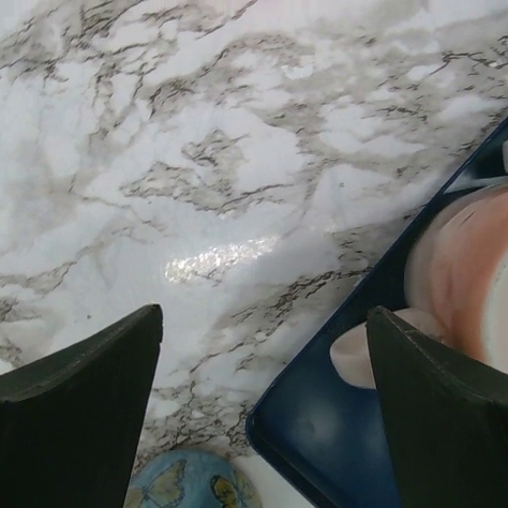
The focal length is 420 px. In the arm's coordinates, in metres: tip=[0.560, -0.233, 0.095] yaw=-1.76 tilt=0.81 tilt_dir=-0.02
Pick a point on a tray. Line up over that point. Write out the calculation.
Tray: pixel (315, 426)
Going straight down, the gripper lands at: (293, 287)
Gap right in the image ≈ 0.012 m
Gap up in the image ≈ -0.075 m
Image right, in the arm's axes = (cos(yaw), sin(yaw)) = (cos(-1.76), sin(-1.76)) = (-0.188, -0.982)
Image up, in the arm's axes = (-sin(yaw), cos(yaw)) = (0.982, -0.188)
Move = gap right × image right + gap up × image up = 0.012 × (-0.188, -0.982) + (-0.075) × (0.982, -0.188) = (-0.076, 0.002) m
Target = tip + move = (0.560, -0.233) + (-0.076, 0.002) = (0.484, -0.231) m
Distance to move = √((-0.076)² + 0.002²) = 0.076 m
Lined up already (within 0.02 m)? 0.076 ≥ 0.02, so no
